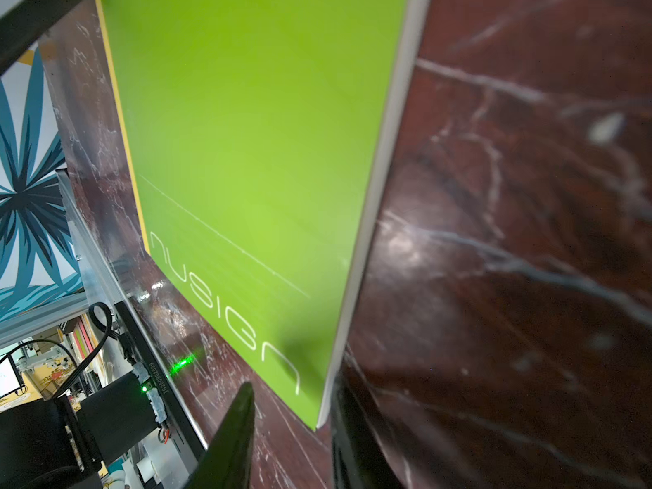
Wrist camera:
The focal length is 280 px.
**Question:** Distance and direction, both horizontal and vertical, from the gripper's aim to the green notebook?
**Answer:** left 0.9 cm, up 8.9 cm

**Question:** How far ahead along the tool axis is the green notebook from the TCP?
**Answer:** 2.0 cm

